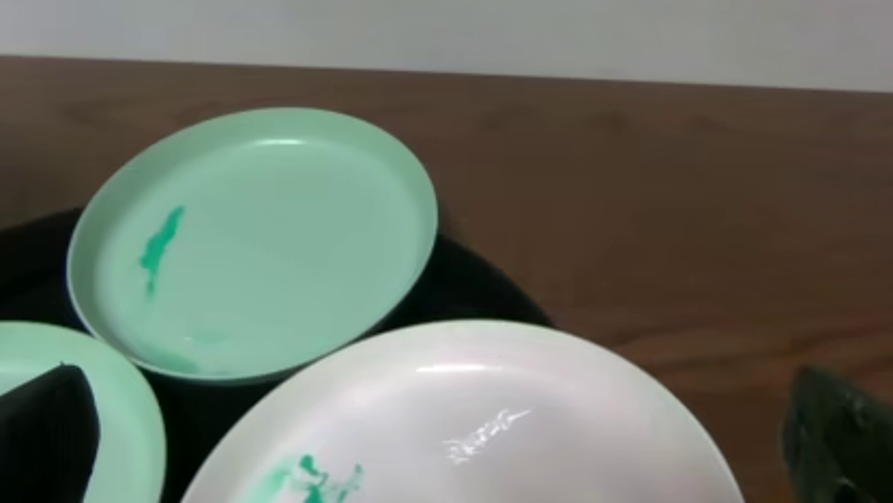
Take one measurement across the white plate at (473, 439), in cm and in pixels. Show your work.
Physical span ≈ 17.6 cm
Edge pixels: (222, 441), (711, 441)
Apparent span = 711 − 222 = 489 px
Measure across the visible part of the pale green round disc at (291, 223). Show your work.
Physical span ≈ 18.0 cm
Edge pixels: (84, 322), (418, 164)
Apparent span = √((418 − 84)² + (322 − 164)²) = 369 px
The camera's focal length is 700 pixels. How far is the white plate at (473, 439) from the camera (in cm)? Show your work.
Distance = focal length × physical span ÷ apparent span = 700 × 17.6 ÷ 489 = 25.2 cm
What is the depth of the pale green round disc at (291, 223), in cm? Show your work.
Distance = focal length × physical span ÷ apparent span = 700 × 18.0 ÷ 369 = 34.1 cm
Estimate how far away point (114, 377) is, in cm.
28.8
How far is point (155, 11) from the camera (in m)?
0.608
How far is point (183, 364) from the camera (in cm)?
31.0
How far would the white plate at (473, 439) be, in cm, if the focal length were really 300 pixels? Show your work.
Distance = focal length × physical span ÷ apparent span = 300 × 17.6 ÷ 489 = 10.8 cm
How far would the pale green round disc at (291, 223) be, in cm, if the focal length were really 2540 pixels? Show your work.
Distance = focal length × physical span ÷ apparent span = 2540 × 18.0 ÷ 369 = 123.9 cm
